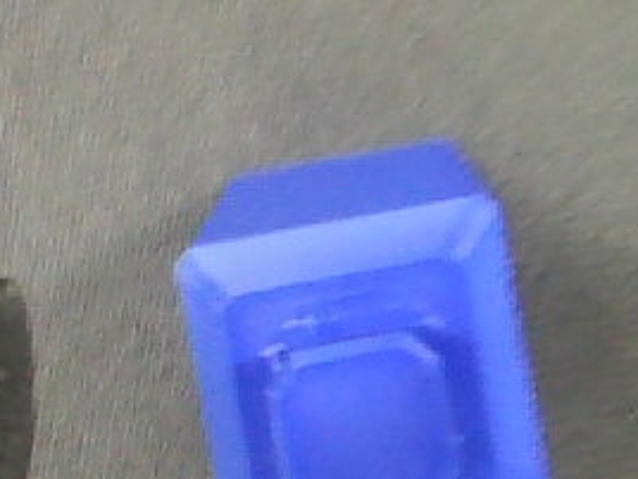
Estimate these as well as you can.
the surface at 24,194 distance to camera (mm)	238
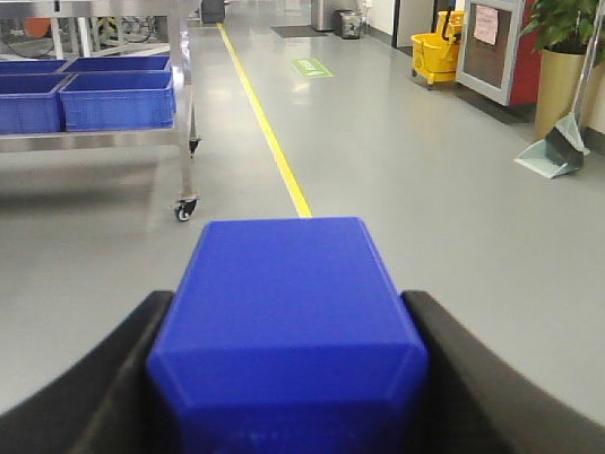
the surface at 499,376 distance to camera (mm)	85
